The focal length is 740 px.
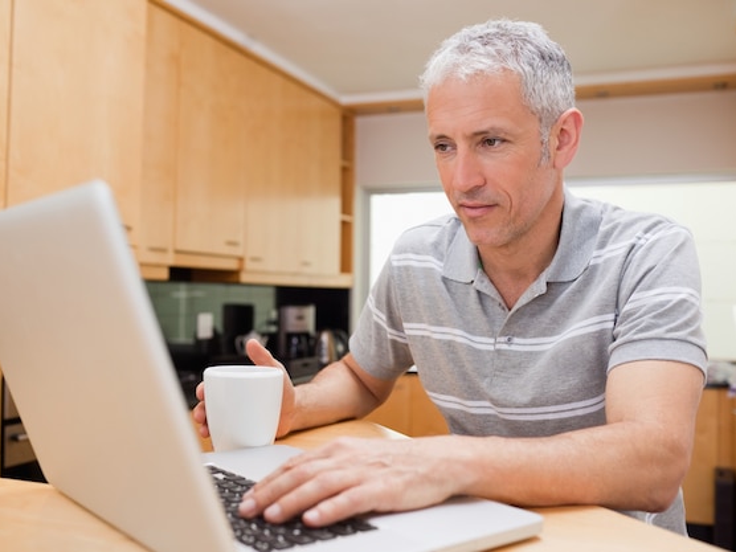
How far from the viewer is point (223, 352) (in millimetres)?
4053

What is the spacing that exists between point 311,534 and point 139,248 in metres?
2.47

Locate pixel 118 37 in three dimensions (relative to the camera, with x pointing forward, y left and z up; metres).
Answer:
(2.50, 0.85, 0.81)

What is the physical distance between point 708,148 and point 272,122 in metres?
2.55

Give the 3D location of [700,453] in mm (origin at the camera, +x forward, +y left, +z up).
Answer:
(4010, -1789, -953)

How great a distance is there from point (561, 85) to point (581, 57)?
9.92 ft

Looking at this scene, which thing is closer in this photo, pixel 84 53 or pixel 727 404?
pixel 84 53

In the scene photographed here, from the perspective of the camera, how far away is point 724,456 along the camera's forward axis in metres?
4.00

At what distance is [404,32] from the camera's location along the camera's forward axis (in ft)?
12.0

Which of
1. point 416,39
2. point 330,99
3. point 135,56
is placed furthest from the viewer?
point 330,99

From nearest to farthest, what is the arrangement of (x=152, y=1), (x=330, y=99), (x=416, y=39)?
(x=152, y=1)
(x=416, y=39)
(x=330, y=99)

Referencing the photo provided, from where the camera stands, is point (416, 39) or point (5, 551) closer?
point (5, 551)

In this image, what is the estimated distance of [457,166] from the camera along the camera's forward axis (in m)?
1.21

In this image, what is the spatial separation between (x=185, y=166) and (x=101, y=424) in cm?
284

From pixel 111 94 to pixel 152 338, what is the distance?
224 centimetres

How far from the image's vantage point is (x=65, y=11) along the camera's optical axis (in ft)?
7.47

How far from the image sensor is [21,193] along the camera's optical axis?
82.1 inches

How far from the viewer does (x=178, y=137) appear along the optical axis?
3.23m

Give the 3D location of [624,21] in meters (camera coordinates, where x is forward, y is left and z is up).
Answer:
(3.50, -1.20, 1.20)

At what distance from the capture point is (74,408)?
593 mm

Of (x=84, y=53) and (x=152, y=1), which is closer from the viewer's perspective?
(x=84, y=53)

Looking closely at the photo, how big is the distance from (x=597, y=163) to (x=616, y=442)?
404 centimetres

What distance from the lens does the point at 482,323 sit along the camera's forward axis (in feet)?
4.17
